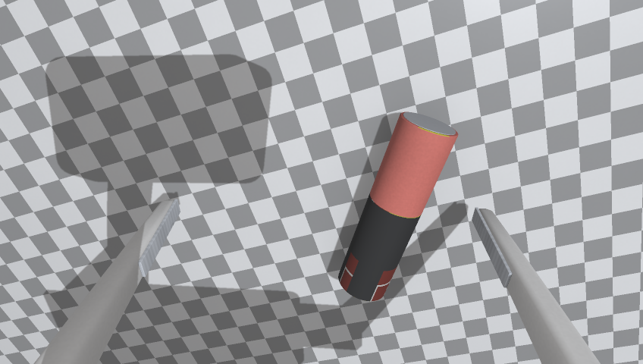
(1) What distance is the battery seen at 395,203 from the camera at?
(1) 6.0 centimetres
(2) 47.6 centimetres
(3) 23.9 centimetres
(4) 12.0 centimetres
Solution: 4
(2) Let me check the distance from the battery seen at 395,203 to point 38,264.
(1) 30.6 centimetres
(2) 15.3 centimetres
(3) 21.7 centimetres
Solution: 2
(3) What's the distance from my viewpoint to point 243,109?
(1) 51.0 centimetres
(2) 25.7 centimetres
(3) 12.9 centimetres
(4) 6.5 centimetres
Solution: 3
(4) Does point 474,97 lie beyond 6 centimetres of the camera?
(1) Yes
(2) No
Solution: 1
